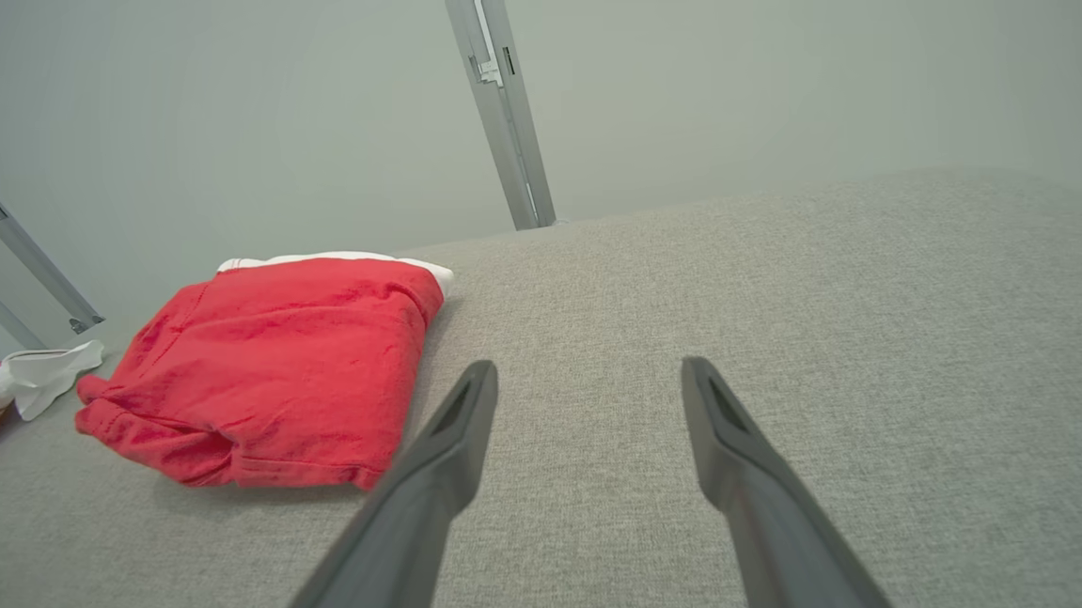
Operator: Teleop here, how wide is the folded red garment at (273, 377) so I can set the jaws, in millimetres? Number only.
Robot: 168
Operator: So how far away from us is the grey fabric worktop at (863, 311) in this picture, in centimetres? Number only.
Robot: 25.3
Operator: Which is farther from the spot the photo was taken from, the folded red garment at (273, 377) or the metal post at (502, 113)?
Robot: metal post
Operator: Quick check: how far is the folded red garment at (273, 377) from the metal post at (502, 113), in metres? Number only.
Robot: 0.587
